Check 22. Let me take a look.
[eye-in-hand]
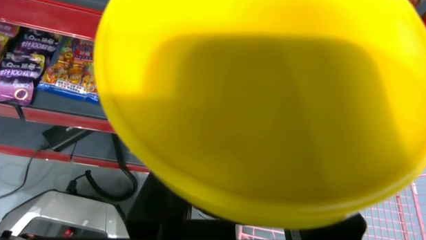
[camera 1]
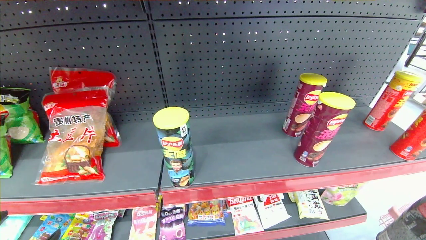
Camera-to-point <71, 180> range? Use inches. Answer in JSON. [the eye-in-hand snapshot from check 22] {"answer_in": 35.2}
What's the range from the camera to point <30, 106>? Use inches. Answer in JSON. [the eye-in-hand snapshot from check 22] {"answer_in": 24.1}
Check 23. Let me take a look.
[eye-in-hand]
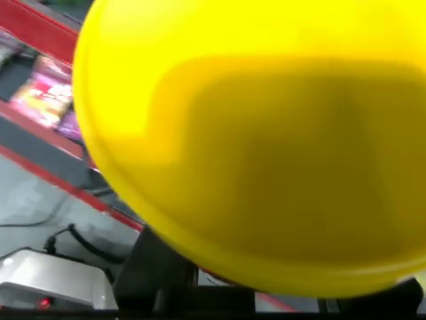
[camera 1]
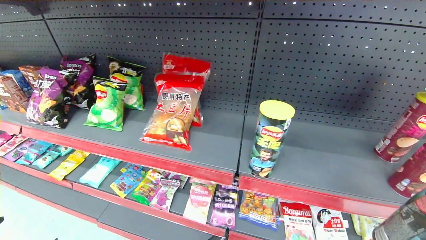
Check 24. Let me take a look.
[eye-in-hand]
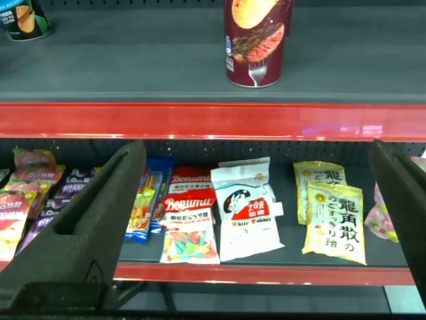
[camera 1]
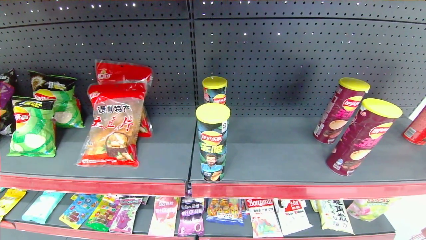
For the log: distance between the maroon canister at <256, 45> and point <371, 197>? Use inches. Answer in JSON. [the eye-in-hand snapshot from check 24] {"answer_in": 22.7}
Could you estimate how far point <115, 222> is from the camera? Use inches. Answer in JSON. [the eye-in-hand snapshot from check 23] {"answer_in": 41.6}
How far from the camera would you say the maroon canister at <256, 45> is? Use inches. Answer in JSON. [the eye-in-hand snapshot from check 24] {"answer_in": 11.3}
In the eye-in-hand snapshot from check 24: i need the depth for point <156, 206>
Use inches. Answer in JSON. {"answer_in": 27.7}
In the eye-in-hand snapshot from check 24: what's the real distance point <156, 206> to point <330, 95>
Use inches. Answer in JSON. {"answer_in": 20.1}
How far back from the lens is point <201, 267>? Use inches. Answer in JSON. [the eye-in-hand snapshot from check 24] {"answer_in": 24.2}
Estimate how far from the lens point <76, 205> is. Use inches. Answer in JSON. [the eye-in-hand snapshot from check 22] {"answer_in": 30.8}
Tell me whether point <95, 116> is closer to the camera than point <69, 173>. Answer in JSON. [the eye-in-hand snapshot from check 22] {"answer": true}
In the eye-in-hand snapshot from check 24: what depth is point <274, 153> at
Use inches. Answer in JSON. {"answer_in": 30.2}
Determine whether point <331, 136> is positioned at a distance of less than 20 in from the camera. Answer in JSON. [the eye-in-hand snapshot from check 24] {"answer": true}
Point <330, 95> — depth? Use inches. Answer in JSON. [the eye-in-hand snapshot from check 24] {"answer_in": 11.9}
